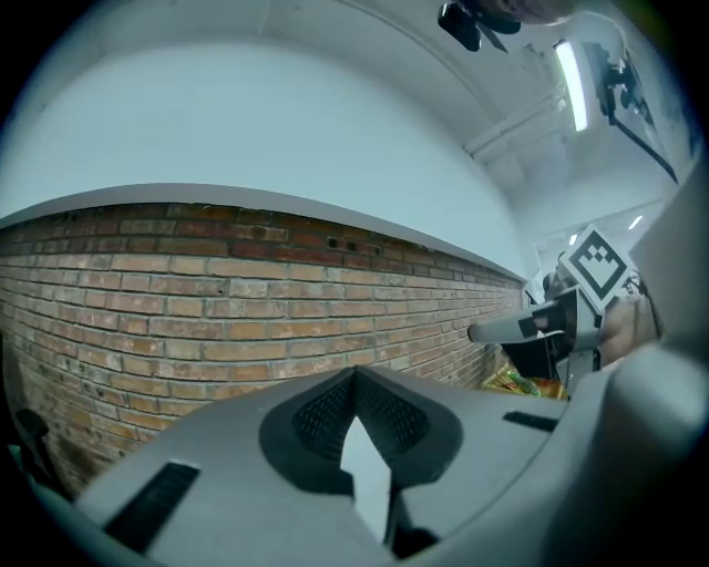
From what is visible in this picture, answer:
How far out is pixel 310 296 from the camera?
0.517 meters

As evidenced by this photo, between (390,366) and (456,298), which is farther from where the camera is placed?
(456,298)

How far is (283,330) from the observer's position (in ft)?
1.510

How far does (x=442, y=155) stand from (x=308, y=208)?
1.170 m

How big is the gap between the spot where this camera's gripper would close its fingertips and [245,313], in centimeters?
43.7

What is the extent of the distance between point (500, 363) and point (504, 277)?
0.983 metres

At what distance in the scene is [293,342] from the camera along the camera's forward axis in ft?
1.533

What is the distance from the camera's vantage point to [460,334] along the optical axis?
2.924 feet

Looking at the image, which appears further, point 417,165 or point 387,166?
point 417,165

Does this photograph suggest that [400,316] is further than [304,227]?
Yes

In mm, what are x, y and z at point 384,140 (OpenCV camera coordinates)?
(149, -683, 634)

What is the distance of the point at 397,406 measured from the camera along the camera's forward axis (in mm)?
65

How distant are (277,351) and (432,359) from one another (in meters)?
0.699

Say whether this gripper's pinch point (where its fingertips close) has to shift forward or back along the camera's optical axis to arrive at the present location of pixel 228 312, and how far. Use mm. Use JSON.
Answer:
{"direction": "forward", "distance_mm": 287}

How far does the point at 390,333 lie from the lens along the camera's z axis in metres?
0.641

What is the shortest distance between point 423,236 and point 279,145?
61.4cm

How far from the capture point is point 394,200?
0.572 metres

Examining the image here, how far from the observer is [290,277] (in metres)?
0.496

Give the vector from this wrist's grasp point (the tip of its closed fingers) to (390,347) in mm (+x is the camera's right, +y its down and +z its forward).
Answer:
(139, 192, 520)

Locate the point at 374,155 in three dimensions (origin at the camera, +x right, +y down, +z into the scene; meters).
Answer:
(0.087, -0.522, 0.571)

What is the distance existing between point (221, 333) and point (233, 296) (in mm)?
110

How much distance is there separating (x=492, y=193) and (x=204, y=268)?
2667mm

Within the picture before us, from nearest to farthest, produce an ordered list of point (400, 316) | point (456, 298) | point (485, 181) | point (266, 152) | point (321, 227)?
point (266, 152)
point (321, 227)
point (400, 316)
point (456, 298)
point (485, 181)

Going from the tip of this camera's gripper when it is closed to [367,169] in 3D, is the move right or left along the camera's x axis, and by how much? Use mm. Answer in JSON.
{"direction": "right", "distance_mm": 43}

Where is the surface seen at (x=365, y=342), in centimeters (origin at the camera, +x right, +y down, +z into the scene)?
(4.2, 20.7, 58.1)

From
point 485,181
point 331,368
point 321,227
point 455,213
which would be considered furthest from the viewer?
point 485,181

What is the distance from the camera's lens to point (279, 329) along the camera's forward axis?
1.498ft
